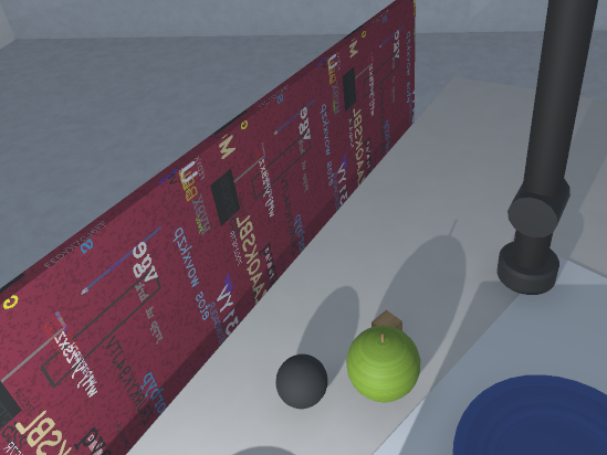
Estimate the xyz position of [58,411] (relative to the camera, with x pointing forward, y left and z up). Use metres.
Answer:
(0.652, 0.273, -0.205)

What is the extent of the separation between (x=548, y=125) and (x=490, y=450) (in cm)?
33.9

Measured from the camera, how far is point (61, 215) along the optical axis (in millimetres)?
2105

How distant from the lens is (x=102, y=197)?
7.126ft

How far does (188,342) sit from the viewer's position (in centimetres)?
82.3

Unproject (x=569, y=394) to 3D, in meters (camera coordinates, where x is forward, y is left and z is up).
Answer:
(0.578, -0.284, -0.178)

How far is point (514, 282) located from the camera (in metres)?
0.698

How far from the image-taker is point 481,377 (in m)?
0.623

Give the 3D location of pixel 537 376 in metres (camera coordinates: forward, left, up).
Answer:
(0.594, -0.256, -0.162)

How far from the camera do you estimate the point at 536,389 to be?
58.7 cm

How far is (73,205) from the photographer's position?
2.147 metres

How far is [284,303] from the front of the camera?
2.460 ft

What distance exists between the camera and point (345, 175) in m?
1.112

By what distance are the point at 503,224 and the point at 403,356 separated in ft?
1.117
